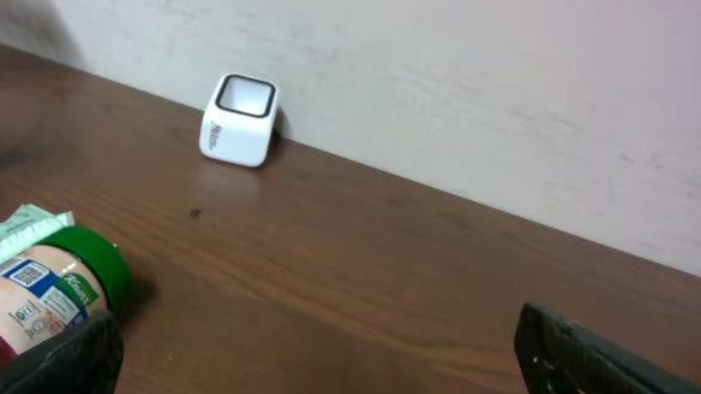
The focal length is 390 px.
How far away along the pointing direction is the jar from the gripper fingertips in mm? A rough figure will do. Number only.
105
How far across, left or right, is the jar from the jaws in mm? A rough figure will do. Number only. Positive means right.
-138
